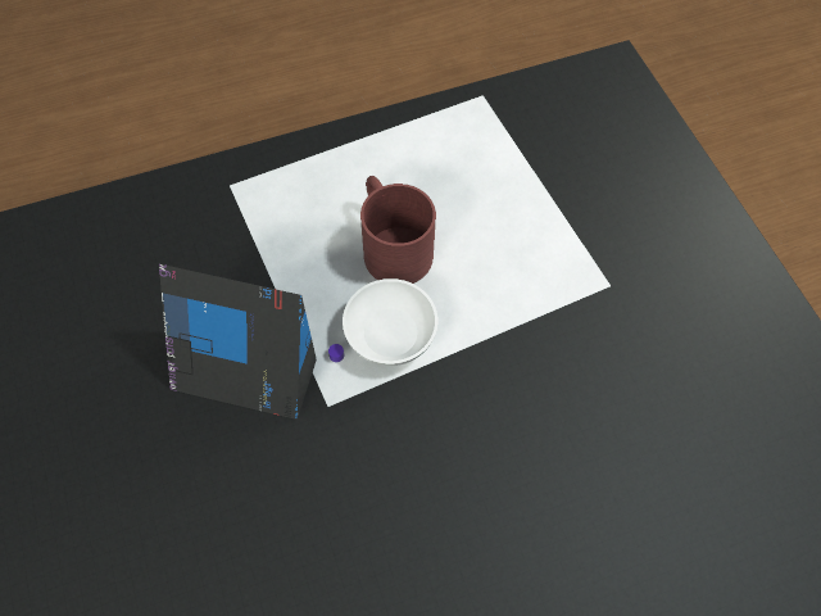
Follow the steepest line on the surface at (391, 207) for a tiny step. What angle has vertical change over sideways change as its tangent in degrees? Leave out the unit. 90
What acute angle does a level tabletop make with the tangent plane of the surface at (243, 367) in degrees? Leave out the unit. 64
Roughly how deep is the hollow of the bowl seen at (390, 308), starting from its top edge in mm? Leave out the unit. 28
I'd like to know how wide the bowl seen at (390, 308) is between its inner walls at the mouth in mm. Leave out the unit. 90
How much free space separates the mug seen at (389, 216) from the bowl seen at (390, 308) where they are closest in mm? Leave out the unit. 12
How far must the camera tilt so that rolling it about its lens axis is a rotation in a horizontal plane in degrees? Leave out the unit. 28
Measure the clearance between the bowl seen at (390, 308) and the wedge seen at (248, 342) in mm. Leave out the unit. 33
